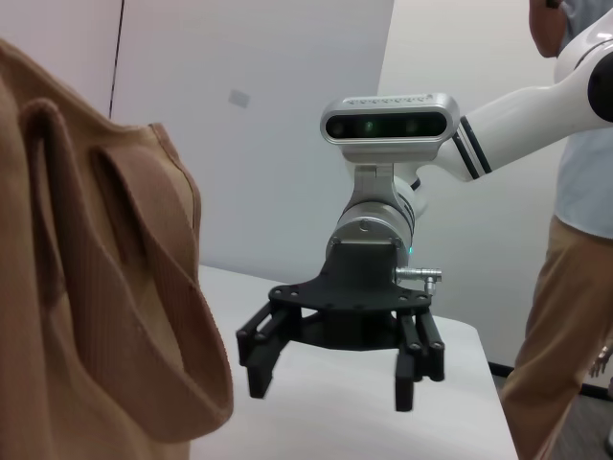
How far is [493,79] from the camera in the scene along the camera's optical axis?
1974 mm

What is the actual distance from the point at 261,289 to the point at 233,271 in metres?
0.088

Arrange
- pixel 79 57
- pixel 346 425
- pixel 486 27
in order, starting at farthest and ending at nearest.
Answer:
pixel 486 27 > pixel 79 57 > pixel 346 425

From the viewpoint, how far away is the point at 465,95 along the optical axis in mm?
1997

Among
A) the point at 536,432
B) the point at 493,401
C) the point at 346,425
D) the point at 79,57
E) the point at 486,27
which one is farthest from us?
the point at 486,27

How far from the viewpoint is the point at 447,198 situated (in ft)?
7.015

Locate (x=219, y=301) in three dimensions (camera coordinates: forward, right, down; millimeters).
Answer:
(737, -101, 87)

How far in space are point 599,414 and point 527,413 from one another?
1116mm

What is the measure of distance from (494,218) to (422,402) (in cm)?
171.0

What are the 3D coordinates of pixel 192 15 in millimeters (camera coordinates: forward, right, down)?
(823, -151, -304)

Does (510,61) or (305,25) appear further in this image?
(510,61)

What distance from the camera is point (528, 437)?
124.6 centimetres

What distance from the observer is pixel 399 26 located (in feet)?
6.498

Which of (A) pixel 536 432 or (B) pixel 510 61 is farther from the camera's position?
(B) pixel 510 61

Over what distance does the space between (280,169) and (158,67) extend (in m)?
0.228

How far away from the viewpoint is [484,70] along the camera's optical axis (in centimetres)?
197.3

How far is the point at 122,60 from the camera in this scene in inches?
33.47

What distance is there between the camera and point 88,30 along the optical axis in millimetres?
775

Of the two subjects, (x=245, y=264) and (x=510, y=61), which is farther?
(x=510, y=61)

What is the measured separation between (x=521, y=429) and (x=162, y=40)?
3.431 feet

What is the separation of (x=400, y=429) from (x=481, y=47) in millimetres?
1747

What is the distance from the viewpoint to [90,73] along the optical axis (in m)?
0.797

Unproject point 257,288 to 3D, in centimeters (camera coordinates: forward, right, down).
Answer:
(80.8, -6.0, 7.8)
